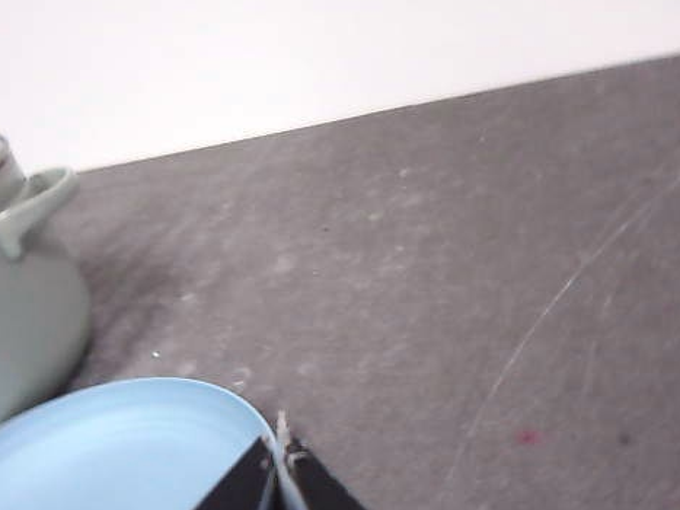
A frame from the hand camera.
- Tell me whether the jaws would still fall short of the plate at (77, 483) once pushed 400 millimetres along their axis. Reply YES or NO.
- NO
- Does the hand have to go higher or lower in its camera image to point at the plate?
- down
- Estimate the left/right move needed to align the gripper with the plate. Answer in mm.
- 100 millimetres left
